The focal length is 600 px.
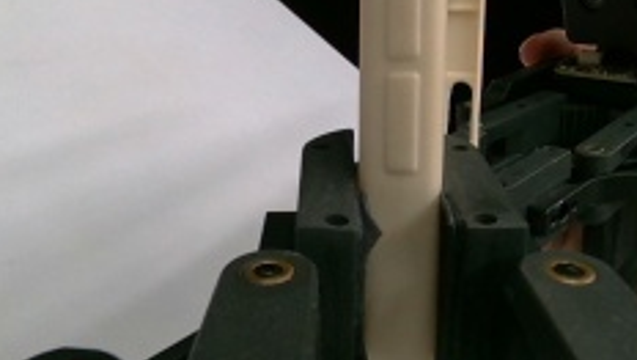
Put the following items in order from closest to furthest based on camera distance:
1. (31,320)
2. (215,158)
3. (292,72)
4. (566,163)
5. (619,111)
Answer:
(566,163), (619,111), (31,320), (215,158), (292,72)

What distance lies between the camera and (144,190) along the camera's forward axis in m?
0.292

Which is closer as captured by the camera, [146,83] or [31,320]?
[31,320]

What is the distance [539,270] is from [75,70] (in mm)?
308

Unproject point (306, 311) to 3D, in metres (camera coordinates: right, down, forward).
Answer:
(-0.001, 0.015, 0.070)

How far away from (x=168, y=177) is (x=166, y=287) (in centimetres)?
7.1

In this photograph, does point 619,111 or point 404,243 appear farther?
point 619,111

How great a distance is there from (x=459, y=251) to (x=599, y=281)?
1.8 centimetres

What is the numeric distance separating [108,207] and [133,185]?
2.1 centimetres

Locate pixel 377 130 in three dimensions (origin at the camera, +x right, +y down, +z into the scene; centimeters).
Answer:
(0.9, -0.8, 9.1)

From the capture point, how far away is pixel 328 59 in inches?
21.58

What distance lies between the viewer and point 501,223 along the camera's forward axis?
3.23 inches

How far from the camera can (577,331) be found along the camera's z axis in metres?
0.064

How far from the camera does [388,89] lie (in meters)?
0.089

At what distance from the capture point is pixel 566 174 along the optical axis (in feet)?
0.516

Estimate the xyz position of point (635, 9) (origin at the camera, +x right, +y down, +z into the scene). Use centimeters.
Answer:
(10.3, -5.5, 18.7)

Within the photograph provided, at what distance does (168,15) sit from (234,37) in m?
0.055

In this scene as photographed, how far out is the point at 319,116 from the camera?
1.484 feet

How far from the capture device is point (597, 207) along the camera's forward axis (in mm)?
166

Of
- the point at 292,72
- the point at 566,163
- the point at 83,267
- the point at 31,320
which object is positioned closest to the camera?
the point at 566,163

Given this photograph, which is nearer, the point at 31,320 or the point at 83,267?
the point at 31,320

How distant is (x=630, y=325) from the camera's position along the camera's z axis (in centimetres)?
6.5

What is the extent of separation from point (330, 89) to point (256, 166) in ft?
0.536
